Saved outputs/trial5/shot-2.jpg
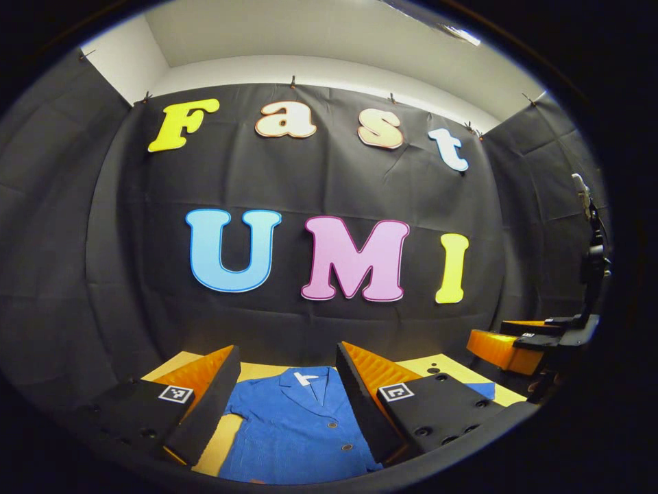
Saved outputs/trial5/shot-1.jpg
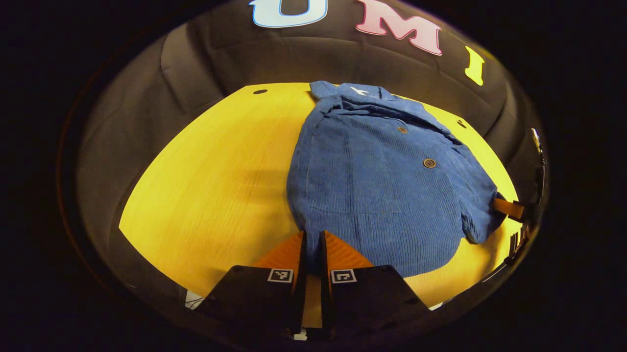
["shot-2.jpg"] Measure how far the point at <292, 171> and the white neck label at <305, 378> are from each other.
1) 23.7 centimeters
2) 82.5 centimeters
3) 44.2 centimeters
2
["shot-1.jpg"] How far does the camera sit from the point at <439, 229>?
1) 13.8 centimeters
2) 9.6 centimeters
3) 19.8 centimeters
1
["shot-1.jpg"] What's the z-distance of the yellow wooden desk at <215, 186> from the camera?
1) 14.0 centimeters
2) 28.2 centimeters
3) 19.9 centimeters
3
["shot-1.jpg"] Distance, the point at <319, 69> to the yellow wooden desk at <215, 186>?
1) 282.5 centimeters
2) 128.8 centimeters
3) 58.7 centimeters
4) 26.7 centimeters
3
